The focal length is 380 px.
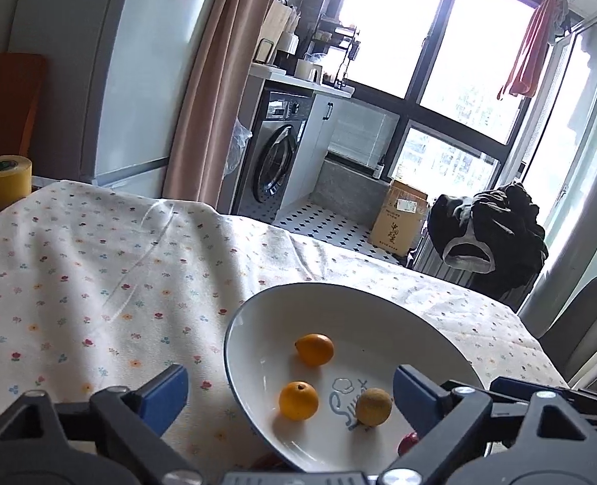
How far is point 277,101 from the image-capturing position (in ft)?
5.305

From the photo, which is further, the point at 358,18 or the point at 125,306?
the point at 358,18

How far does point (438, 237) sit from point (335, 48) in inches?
74.88

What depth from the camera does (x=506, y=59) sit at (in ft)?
6.855

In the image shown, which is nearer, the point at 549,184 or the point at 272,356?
the point at 272,356

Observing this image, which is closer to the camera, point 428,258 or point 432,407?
point 432,407

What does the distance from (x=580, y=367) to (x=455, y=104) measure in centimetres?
205.1

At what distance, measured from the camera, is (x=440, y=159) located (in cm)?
258.7

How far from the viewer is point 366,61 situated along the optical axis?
254.0 cm

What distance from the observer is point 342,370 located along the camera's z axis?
279 mm

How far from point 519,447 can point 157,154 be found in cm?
114.2

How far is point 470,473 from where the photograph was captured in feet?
0.176

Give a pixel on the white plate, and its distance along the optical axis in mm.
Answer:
(266,308), 279 mm

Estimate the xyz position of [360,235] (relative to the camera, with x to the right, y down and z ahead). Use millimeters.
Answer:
(423, -51, 2554)

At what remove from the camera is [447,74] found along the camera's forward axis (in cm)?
233.0

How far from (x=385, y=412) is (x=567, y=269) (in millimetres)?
1198

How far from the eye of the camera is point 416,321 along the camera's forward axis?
321 millimetres

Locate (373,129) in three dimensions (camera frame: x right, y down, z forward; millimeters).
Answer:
(557, -852, 2682)
